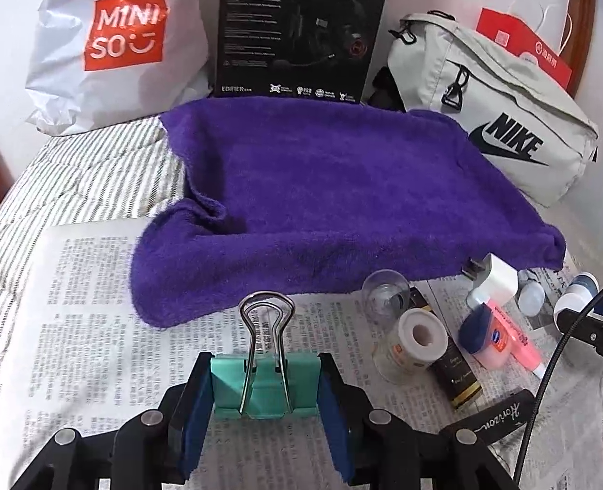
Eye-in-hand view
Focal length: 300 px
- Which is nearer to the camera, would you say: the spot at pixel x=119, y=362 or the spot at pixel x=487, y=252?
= spot at pixel x=119, y=362
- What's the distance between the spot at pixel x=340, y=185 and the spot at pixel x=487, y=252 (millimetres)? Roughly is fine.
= 129
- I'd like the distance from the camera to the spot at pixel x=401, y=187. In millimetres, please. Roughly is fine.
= 263
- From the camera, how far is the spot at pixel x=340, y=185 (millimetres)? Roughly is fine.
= 244
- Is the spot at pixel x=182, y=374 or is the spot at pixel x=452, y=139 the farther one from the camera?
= spot at pixel x=452, y=139
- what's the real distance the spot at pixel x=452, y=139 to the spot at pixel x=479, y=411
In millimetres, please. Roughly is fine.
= 322
